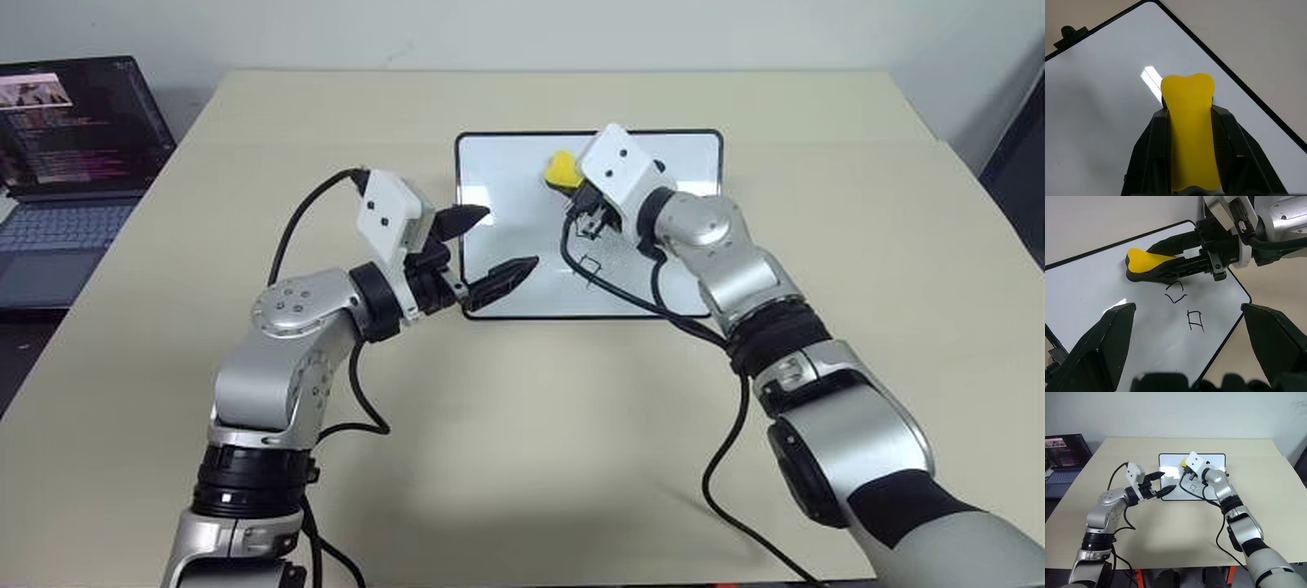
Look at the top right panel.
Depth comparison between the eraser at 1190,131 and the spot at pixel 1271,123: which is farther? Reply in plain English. The farther one is the spot at pixel 1271,123.
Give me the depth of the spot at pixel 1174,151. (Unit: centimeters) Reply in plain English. About 8.8cm.
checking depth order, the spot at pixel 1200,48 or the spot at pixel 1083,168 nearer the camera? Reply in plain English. Looks like the spot at pixel 1083,168.
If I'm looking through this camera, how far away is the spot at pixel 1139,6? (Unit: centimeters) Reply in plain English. The depth is 15.9cm.
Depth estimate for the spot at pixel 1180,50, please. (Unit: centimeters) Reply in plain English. Its depth is about 14.3cm.
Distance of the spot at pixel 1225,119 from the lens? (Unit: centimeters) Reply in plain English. The depth is 7.6cm.
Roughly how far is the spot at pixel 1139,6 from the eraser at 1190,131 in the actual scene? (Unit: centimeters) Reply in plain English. That's roughly 13.7cm.
